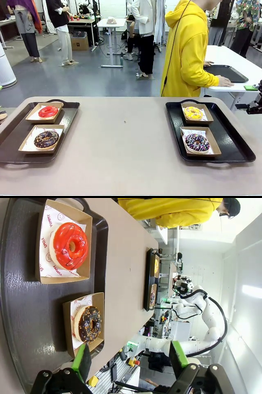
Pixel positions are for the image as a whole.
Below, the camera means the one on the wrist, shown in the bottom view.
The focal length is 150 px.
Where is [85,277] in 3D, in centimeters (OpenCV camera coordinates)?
(-10.0, -4.4, 31.3)

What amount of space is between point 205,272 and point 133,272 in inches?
173.79

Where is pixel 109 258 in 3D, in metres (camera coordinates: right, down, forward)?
(-0.069, -0.127, 0.463)

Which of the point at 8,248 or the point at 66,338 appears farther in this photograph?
the point at 66,338

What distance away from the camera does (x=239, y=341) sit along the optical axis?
103.67 inches

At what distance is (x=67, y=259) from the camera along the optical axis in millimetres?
248

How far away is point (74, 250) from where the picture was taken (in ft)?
0.872

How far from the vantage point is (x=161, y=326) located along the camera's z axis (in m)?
3.040

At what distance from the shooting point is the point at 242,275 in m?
2.922

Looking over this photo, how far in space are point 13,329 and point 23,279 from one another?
0.283 feet

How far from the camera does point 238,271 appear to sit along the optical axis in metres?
3.199

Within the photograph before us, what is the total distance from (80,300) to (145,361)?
3864 mm

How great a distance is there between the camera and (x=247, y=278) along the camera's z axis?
2631 mm

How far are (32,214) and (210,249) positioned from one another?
498.4 cm

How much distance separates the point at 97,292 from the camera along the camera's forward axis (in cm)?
40.3

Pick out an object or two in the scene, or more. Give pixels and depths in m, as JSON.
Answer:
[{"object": "red donut", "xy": [70, 245], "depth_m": 0.262}, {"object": "chocolate donut", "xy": [88, 323], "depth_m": 0.334}]

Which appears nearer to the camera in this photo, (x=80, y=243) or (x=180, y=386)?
(x=180, y=386)

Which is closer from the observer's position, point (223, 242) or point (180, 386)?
point (180, 386)
